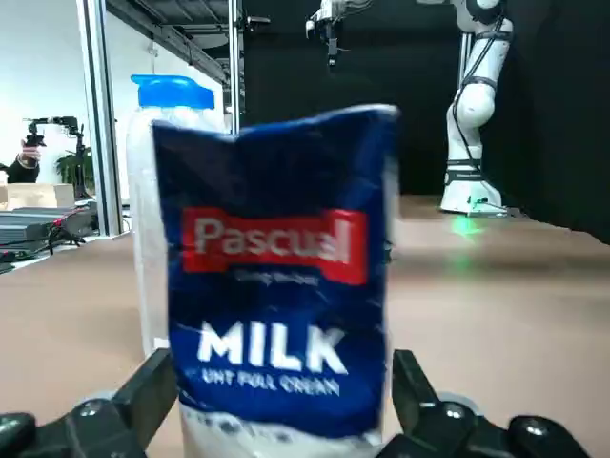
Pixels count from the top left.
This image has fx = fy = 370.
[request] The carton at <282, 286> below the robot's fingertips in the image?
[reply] No.
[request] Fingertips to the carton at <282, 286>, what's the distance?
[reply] 5.4 centimeters.
